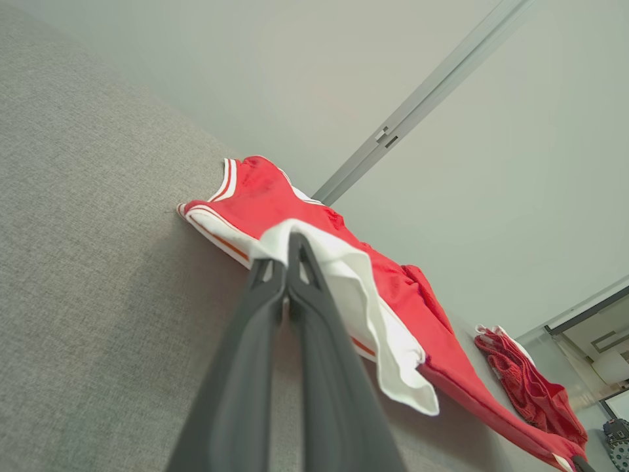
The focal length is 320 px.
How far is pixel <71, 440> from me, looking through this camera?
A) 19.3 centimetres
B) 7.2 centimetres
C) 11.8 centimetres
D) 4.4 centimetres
C

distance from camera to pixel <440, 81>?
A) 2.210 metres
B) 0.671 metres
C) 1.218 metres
B

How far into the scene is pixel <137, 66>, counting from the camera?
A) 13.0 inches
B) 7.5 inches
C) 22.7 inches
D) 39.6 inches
C

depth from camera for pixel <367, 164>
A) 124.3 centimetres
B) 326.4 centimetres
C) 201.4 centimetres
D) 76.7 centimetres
D

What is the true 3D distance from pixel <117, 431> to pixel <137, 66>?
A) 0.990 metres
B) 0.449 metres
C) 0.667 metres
C

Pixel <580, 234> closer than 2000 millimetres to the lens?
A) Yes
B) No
A

